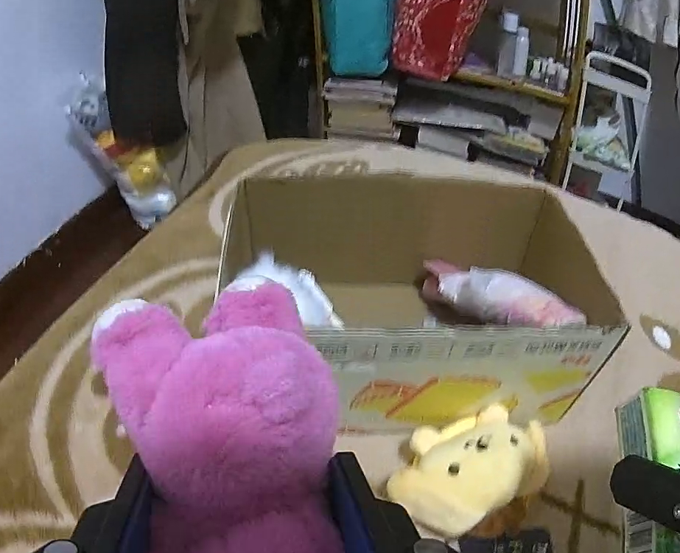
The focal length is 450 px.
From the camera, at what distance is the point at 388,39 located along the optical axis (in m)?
1.016

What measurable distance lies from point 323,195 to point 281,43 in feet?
3.400

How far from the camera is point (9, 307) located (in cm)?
94.5

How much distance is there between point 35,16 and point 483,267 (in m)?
1.142

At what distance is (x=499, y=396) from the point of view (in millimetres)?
270

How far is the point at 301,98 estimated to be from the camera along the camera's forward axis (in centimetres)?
121.5

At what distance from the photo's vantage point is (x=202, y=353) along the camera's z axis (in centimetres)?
9.9

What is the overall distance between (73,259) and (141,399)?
1.260 m

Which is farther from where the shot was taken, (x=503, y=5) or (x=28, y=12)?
(x=503, y=5)

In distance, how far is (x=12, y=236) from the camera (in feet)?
3.081

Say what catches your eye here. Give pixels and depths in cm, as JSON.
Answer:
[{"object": "yellow plush", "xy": [463, 464], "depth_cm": 23.5}, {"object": "pink plush bear", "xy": [228, 456], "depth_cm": 8.7}, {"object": "cardboard box", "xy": [463, 374], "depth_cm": 24.9}]

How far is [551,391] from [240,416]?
250mm

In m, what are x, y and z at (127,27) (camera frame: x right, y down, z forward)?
(-0.453, -0.611, 0.875)

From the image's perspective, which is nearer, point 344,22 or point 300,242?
point 300,242

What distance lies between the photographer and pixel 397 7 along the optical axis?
95.2 cm

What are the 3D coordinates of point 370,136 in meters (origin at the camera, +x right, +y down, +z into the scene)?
(0.096, -0.386, 1.216)

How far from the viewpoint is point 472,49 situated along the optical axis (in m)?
1.135

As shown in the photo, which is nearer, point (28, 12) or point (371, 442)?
point (371, 442)
